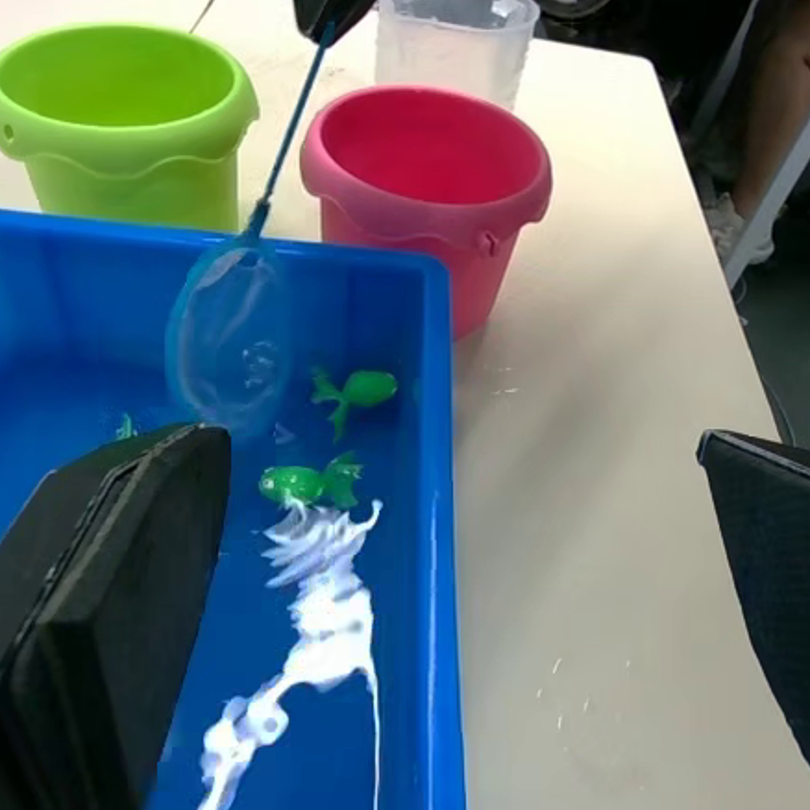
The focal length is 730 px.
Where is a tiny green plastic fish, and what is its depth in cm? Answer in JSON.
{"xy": [287, 485], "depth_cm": 26.5}
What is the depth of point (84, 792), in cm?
6.2
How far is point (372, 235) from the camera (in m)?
0.302
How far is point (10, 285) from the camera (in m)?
0.276
